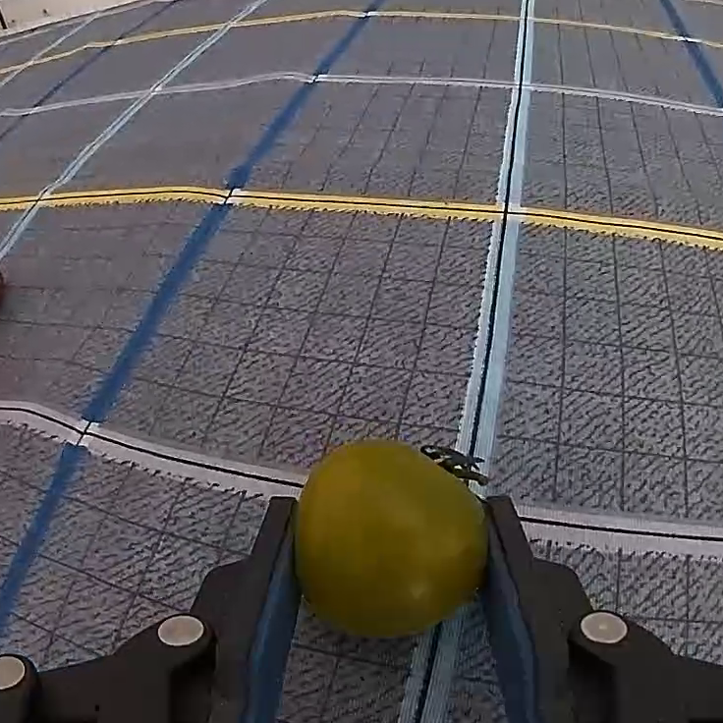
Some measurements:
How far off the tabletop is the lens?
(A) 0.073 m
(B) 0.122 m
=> (B) 0.122 m
